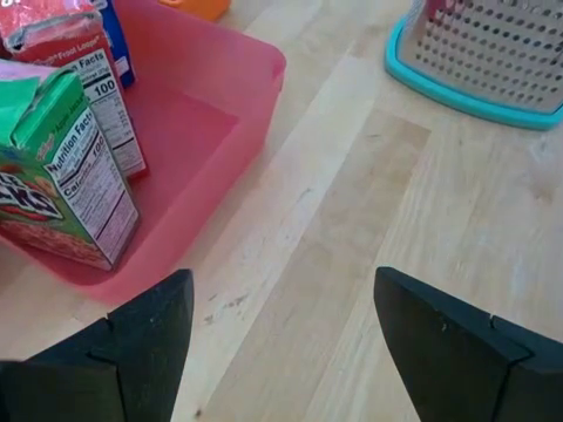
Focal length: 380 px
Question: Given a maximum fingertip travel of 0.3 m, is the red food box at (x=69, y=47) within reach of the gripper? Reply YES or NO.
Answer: YES.

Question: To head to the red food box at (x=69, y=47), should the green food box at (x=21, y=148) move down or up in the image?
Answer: up

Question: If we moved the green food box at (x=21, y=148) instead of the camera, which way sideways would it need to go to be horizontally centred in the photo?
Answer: right

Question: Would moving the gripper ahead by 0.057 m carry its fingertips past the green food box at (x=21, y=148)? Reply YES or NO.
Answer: YES.

